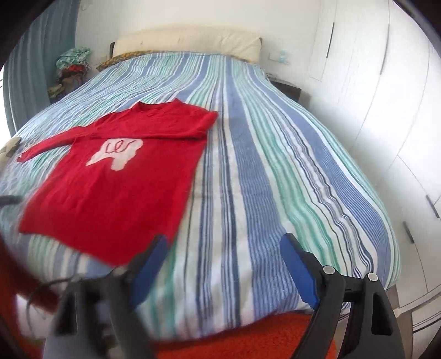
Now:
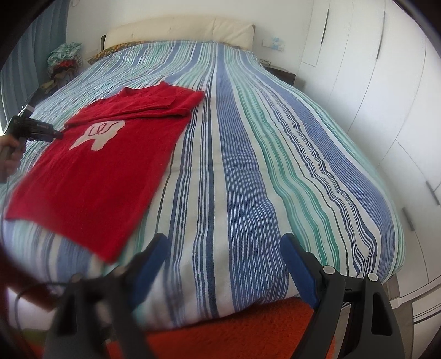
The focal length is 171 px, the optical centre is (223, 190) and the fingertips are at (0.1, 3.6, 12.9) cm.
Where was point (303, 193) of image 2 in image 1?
[311, 219]
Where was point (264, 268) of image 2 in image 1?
[279, 285]
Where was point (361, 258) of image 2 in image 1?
[359, 275]
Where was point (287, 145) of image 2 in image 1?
[297, 171]
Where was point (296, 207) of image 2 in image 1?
[305, 232]
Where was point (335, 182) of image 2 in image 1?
[339, 206]
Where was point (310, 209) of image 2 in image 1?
[317, 234]
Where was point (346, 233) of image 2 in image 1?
[347, 255]
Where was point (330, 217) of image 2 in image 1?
[333, 240]
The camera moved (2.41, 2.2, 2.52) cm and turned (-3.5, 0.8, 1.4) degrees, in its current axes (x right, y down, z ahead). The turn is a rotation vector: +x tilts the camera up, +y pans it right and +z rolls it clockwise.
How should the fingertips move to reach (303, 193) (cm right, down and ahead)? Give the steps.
Match in image 1: (311, 219)
Lens distortion: too large to triangulate
Depth by eye: about 20.3 cm
Right of the camera: about 10.3 cm
Down from the camera: about 0.4 cm
From the fingertips = (right, down, depth) - fingertips = (10.3, 0.4, 20.3) - (0.1, 3.6, 12.9) = (10.2, -3.2, 7.4) cm
Between the fingers? no
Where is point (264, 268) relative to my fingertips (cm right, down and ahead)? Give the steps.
Match in image 1: (279, 285)
Lens distortion: too large to triangulate
Depth by eye: about 13.7 cm
Right of the camera: about 3.6 cm
Down from the camera: about 6.9 cm
From the fingertips = (right, down, depth) - fingertips = (3.6, 6.9, 13.7) - (0.1, 3.6, 12.9) = (3.5, 3.3, 0.8) cm
Between the fingers? no
